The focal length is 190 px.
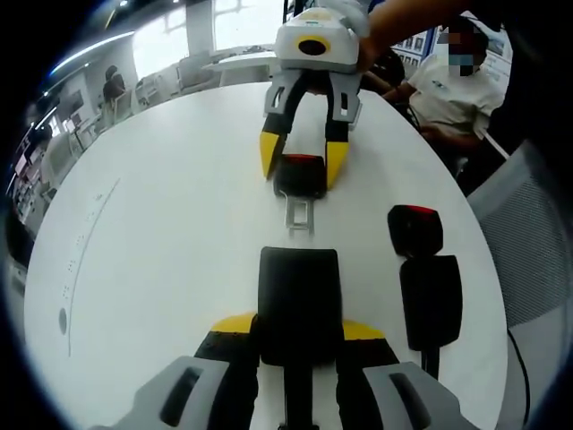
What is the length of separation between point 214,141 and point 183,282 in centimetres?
21.2

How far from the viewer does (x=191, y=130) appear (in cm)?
27.3

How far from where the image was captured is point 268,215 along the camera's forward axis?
17.1 centimetres

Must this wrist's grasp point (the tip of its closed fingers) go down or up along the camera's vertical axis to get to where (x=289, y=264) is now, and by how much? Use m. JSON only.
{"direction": "up", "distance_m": 0.036}

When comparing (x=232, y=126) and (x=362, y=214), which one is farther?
(x=232, y=126)

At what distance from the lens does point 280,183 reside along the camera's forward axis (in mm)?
172

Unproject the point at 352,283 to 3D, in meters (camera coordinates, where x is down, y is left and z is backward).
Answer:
(0.042, -0.045, -0.139)

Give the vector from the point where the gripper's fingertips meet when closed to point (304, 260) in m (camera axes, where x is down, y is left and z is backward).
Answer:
(-0.039, -0.003, -0.001)

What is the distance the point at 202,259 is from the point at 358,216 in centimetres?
14.7

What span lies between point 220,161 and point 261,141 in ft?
0.23

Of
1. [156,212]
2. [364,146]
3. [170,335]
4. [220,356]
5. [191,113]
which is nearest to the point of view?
[220,356]

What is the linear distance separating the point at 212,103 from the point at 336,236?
432mm

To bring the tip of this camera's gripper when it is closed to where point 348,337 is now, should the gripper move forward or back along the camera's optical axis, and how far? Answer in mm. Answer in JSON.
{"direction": "back", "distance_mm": 31}

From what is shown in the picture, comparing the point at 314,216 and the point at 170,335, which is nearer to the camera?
the point at 170,335

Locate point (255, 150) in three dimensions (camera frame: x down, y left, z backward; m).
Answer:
(-0.101, 0.051, -0.227)

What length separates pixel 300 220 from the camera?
16.9 centimetres

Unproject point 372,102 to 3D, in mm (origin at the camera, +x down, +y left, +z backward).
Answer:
(-326, -199, -379)

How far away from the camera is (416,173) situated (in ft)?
0.72

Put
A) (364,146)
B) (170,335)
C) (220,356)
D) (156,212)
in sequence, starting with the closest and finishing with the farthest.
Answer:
(220,356)
(170,335)
(156,212)
(364,146)

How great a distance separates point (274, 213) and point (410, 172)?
19.7 cm

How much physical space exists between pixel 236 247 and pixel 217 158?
0.453ft

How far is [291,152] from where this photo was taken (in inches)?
8.88

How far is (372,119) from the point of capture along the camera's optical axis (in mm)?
307

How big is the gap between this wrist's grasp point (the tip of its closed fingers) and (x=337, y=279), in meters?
0.04

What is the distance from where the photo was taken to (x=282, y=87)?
6.37 inches

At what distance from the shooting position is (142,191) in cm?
19.0

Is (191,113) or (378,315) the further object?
(191,113)
